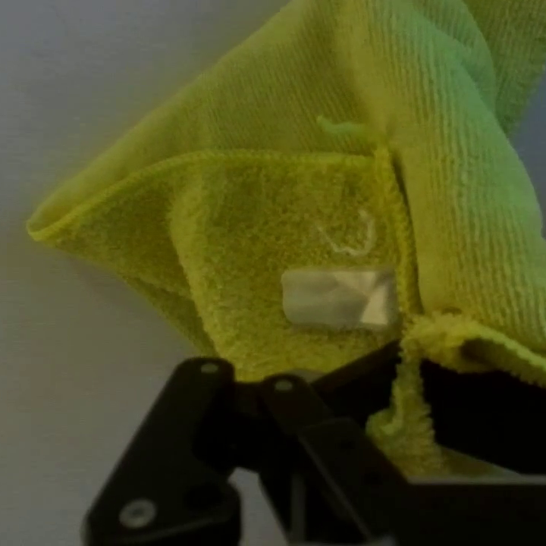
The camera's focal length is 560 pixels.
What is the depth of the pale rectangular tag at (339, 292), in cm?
18.4
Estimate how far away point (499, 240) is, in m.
0.124
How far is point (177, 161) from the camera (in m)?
0.192
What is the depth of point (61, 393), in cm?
30.4
